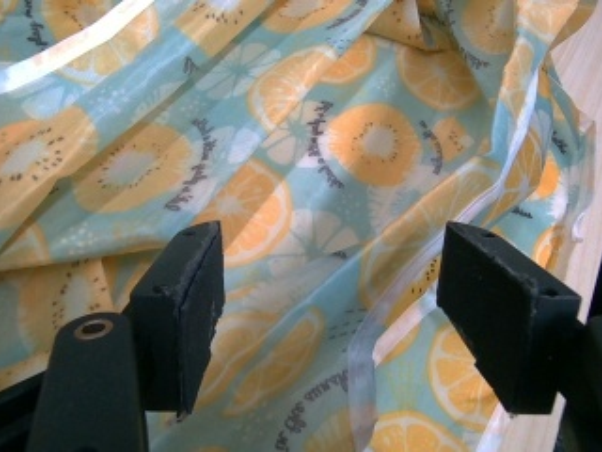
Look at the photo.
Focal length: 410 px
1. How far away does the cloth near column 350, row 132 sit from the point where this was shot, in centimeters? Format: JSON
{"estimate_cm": 20.3}
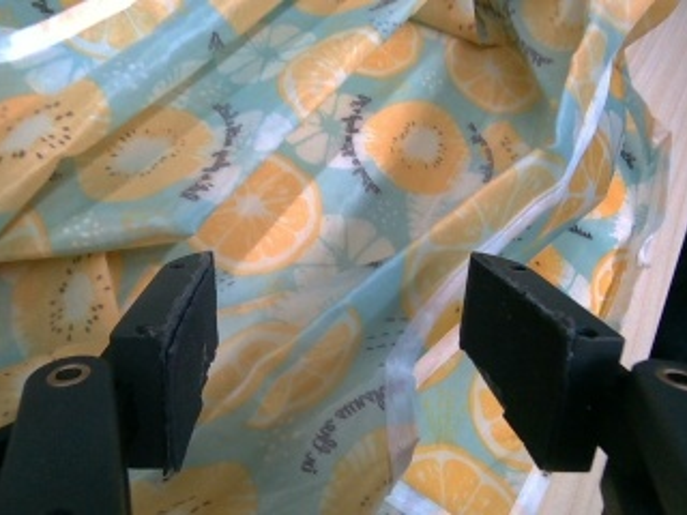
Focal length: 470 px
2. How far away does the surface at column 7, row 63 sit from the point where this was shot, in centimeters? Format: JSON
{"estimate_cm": 13.9}
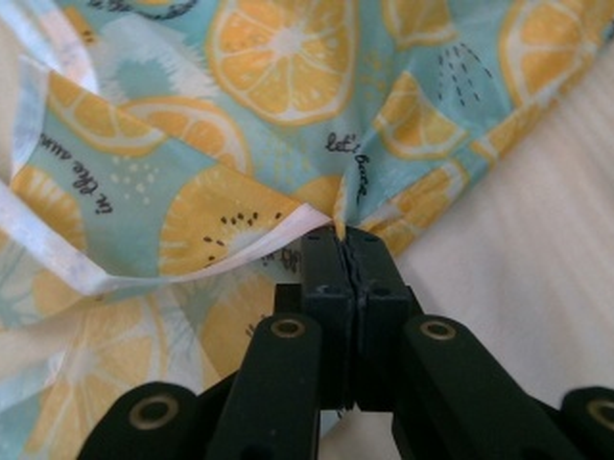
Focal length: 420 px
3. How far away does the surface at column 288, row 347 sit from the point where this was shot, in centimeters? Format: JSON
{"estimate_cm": 6.7}
